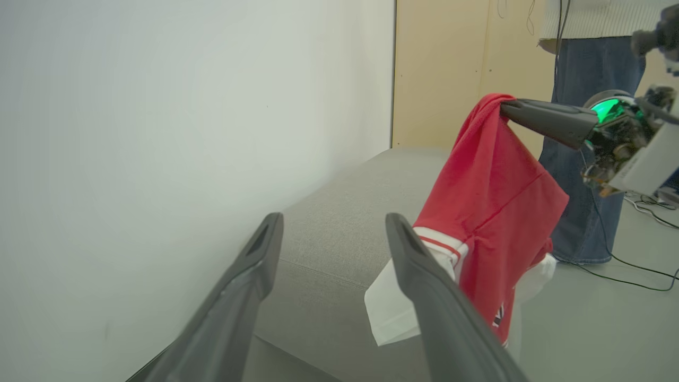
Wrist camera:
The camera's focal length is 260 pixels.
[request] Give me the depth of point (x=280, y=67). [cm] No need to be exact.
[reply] roughly 82 cm
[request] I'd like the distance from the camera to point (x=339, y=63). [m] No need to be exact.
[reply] roughly 1.14 m
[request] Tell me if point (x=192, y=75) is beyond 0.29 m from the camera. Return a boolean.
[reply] true
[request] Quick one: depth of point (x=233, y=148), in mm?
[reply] roughly 733 mm
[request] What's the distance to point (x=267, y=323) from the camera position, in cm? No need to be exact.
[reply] roughly 51 cm
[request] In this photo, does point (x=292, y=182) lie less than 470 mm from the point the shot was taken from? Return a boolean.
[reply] false
